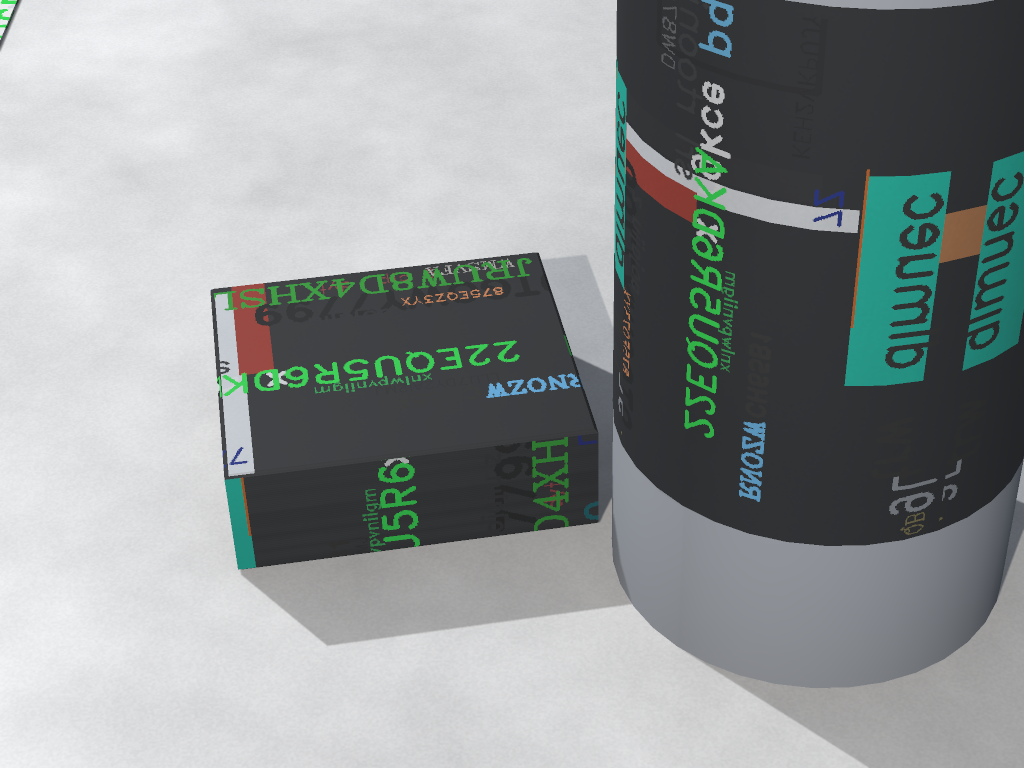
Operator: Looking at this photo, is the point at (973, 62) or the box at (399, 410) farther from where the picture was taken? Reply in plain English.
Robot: When the point at (973, 62) and the box at (399, 410) are compared by camera distance, the farther is the box at (399, 410).
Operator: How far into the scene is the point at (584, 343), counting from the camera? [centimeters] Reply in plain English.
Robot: The point at (584, 343) appears at a camera distance of 49.5 cm.
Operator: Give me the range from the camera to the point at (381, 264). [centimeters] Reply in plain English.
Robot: The estimated depth of the point at (381, 264) from the camera is 52.7 cm.
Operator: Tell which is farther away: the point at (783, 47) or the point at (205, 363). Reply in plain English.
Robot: Between the point at (783, 47) and the point at (205, 363), the one lying at greater depth is the point at (205, 363).
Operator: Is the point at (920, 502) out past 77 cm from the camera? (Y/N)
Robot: N
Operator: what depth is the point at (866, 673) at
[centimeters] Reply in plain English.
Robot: In camera coordinates, the point at (866, 673) has a depth of 39.3 cm.
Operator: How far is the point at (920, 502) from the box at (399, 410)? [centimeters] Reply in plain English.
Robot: The point at (920, 502) and the box at (399, 410) sit about 12.3 cm from each other.
